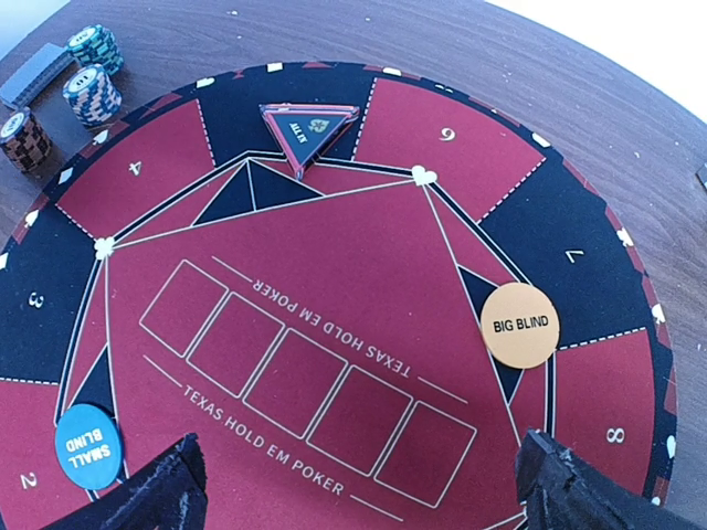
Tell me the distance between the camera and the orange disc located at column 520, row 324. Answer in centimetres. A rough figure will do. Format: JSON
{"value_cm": 19}
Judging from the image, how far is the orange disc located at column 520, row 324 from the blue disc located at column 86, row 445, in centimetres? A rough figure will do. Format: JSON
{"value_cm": 25}
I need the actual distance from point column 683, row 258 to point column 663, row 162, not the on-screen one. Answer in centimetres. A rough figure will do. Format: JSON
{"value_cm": 10}
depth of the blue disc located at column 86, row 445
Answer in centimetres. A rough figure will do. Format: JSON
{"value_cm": 15}
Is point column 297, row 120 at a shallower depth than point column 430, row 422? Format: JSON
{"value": false}
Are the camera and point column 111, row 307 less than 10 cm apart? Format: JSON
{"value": false}
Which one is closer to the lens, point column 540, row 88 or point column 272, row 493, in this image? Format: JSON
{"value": "point column 272, row 493"}
